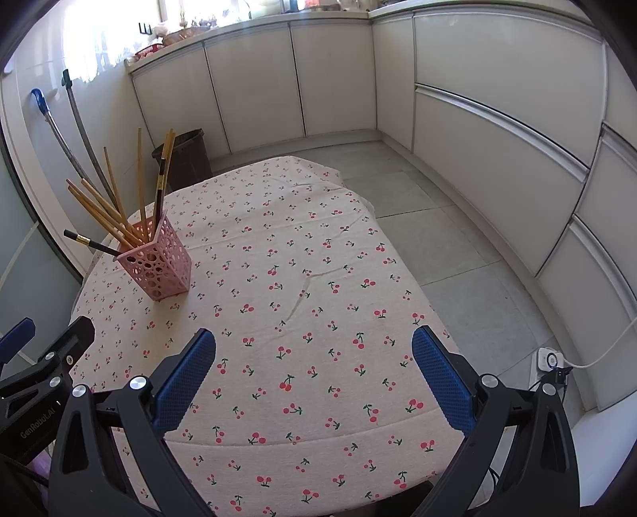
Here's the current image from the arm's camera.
Query: In this picture, how far from the camera is pixel (497,152)?
A: 47.2 centimetres B: 28.2 centimetres
Result: A
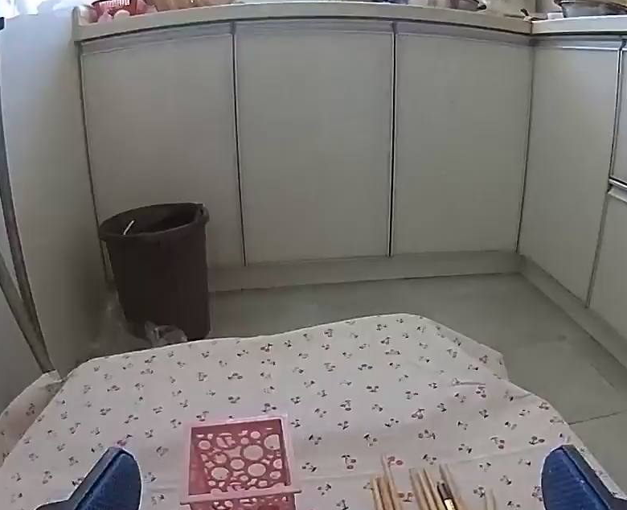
Query: In this picture, how far from the camera is pixel (108,330)?
A: 106.5 centimetres B: 176.1 centimetres
Result: A
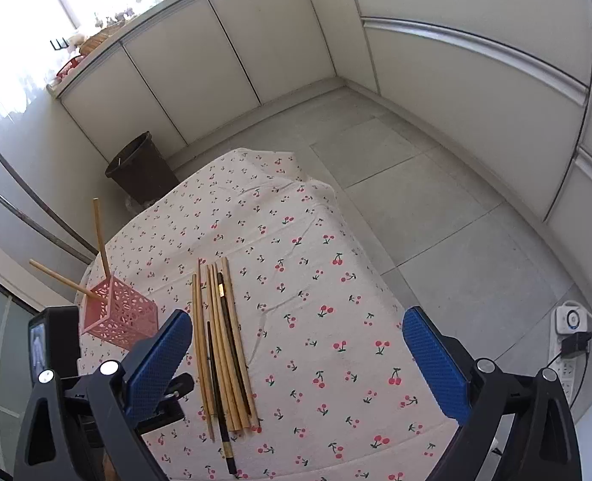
Query: In this picture, how far from the camera is pixel (474,313)?
A: 67.3 centimetres B: 42.9 centimetres
Result: B
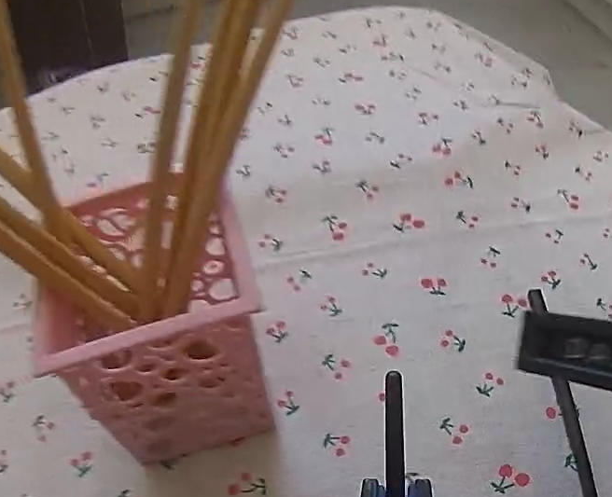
Query: In this picture, how far from the camera is pixel (415,43)?
A: 45.4 centimetres B: 14.3 centimetres C: 25.5 centimetres
Result: A
